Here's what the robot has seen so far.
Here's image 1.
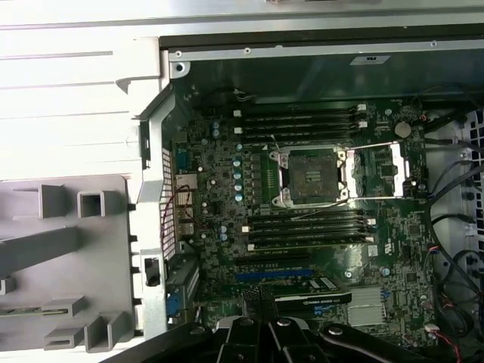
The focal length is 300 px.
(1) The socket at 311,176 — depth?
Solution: 362 millimeters.
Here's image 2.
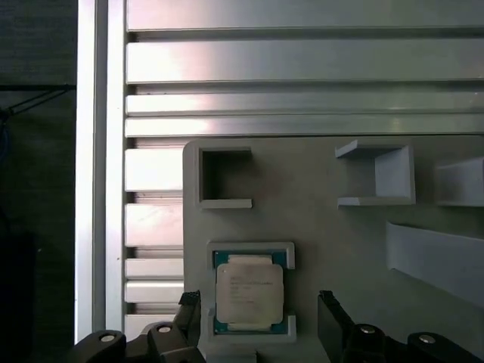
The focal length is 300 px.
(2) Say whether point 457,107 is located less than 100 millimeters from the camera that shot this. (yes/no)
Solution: No.
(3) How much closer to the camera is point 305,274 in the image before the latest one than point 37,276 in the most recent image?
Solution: 704 millimeters.
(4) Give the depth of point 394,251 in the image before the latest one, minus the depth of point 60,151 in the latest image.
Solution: -717 millimeters.
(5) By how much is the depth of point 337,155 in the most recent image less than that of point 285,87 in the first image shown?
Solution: 105 millimeters.
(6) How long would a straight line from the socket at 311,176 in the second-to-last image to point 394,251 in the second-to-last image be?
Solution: 137 millimeters.
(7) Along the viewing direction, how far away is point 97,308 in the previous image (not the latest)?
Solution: 370 millimeters.
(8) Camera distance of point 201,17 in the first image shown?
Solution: 389 millimeters.
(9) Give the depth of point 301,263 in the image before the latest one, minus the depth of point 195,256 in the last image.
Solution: 151 millimeters.
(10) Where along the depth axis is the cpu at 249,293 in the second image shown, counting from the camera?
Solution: 192 millimeters.
